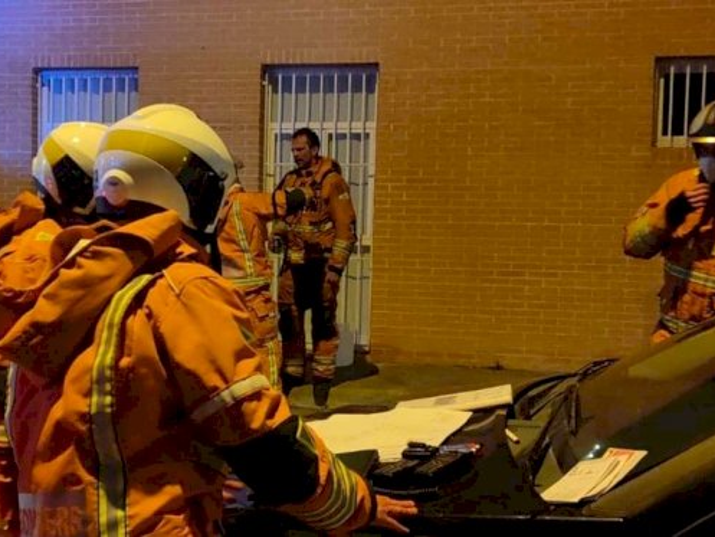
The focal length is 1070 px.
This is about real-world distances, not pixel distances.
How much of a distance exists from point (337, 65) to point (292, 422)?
7393 millimetres

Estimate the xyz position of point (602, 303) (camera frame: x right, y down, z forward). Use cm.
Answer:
(198, 28, 865)

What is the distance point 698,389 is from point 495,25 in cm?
633

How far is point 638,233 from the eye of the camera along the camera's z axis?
450 centimetres

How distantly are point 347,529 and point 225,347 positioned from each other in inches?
18.3

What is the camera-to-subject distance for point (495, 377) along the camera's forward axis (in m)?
8.55

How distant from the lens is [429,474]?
2.39 m

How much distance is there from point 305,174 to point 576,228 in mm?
2297

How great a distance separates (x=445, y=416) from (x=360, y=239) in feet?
20.9

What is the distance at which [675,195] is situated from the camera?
439 cm

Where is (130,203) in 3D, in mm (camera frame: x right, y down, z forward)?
(-464, -132, 2205)

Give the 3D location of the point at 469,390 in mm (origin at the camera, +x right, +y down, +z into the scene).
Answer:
(375, 408, 3581)

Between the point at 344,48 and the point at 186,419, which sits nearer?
the point at 186,419

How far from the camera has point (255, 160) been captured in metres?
9.35

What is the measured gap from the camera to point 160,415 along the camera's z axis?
2.02m

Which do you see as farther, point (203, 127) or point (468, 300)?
point (468, 300)

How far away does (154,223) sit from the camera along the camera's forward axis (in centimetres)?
207

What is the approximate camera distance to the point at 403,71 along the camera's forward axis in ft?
29.2

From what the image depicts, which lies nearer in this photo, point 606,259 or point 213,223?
point 213,223

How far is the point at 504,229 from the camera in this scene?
8.84m

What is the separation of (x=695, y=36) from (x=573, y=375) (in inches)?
221
